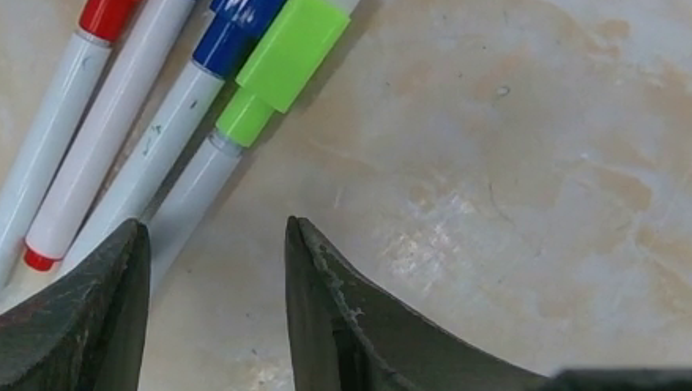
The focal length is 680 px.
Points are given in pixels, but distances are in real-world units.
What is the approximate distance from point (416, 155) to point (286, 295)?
0.045 metres

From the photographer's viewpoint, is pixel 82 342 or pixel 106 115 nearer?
pixel 82 342

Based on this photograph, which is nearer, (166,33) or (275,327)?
(166,33)

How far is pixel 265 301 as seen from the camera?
0.539 feet

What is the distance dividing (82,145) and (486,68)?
0.300ft

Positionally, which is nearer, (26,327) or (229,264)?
(26,327)

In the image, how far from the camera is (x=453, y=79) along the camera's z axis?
153 mm

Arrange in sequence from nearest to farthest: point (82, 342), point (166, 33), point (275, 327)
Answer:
point (82, 342) < point (166, 33) < point (275, 327)

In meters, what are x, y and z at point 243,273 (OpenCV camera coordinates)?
(-0.025, 0.018, 0.162)

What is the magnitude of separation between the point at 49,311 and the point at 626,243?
0.130 m

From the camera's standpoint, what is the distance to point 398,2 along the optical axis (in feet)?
0.483

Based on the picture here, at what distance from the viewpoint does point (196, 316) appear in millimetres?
164

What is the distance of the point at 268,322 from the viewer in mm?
166

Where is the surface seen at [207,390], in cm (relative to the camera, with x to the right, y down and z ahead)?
(-3.5, 4.8, 16.9)

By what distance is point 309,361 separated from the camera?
0.355 feet

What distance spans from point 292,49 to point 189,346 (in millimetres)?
77

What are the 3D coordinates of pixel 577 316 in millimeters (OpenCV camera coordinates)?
(53, 28, 172)

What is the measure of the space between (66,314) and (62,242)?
6.4 centimetres

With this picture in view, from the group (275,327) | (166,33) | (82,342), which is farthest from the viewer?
(275,327)

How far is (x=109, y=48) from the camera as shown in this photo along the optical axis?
0.460 feet

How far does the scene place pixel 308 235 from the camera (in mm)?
130

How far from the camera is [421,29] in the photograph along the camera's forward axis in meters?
0.149

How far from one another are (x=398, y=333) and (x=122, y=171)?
0.286 ft
